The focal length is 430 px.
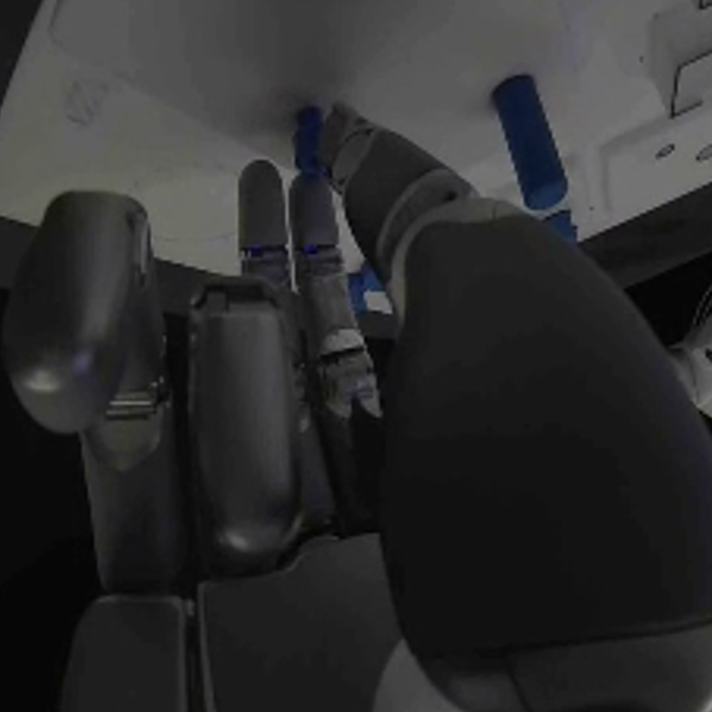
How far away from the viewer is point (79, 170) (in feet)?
0.469

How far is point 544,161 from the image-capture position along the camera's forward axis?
0.120m

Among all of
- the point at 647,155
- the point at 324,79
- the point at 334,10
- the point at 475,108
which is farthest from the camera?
the point at 647,155

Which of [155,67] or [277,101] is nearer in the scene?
[155,67]

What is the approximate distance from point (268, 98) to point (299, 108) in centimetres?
1.1

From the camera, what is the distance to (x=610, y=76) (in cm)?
14.5

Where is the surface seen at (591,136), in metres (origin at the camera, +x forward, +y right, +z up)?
(0.187, 0.124, 0.091)

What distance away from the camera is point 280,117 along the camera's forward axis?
125mm

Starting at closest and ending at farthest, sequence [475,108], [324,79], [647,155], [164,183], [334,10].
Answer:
[334,10] → [324,79] → [475,108] → [164,183] → [647,155]

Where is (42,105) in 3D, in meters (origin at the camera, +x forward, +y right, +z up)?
(0.111, -0.108, 0.062)

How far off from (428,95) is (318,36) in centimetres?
4.5

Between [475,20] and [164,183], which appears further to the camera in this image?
[164,183]

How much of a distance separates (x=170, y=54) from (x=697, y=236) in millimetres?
644

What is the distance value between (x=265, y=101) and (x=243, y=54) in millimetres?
19

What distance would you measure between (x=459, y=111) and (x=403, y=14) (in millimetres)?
49

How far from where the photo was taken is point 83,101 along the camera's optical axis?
0.114 m

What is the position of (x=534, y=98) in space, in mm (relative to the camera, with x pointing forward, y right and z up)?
(123, 60, 69)

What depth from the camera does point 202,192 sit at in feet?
0.577

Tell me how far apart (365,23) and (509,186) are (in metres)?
0.157

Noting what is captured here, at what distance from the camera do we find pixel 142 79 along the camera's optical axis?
3.80 inches

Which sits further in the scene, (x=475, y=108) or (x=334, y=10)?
(x=475, y=108)

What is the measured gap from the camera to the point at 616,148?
195mm

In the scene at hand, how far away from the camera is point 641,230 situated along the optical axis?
1.200ft
